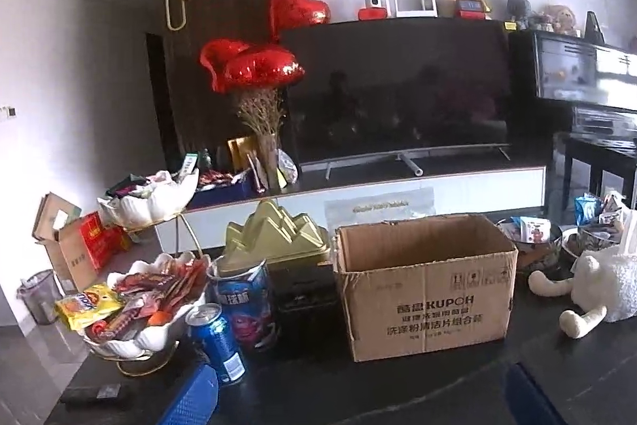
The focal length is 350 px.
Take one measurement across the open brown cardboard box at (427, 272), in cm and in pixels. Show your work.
Actual size ≈ 21.1 cm
Opposite edges: (420, 217), (437, 351)
Size in the image = sqrt((437 - 420)^2 + (351 - 217)^2) = 135 px
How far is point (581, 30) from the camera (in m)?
1.482
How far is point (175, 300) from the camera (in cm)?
47.5
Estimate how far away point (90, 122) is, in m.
2.046
